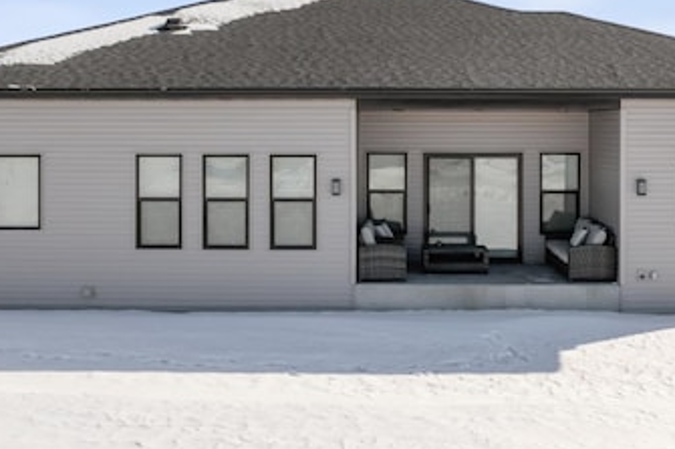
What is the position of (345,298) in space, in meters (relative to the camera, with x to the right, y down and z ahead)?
(0.13, 1.17, 14.32)

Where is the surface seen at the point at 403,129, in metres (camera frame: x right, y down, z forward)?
(1.25, -1.78, 17.03)

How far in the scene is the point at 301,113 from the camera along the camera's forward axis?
14.3 meters

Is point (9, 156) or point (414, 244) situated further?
point (414, 244)

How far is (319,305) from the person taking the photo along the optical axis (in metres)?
14.4

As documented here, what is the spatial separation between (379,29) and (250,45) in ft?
8.81

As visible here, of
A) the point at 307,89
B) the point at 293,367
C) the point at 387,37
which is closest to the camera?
the point at 293,367

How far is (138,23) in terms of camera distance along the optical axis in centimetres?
1833

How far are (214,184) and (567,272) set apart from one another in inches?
231

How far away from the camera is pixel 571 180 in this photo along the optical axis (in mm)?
17085

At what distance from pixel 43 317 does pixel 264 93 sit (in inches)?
188

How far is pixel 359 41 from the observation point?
53.9 feet

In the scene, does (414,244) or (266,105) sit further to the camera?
(414,244)

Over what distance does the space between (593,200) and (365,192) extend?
4.20 m

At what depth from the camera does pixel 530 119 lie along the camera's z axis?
55.8 feet

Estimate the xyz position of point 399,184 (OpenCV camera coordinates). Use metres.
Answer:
(1.18, -0.76, 17.14)

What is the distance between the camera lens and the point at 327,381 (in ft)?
34.1

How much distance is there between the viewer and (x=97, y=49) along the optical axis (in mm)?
16133

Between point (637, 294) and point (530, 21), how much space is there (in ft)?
22.3

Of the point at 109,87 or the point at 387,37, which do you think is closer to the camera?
the point at 109,87

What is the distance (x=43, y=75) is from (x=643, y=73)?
9647 mm

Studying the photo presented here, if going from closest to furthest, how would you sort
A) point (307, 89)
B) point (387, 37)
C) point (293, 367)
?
1. point (293, 367)
2. point (307, 89)
3. point (387, 37)

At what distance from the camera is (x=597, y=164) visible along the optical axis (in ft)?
53.5
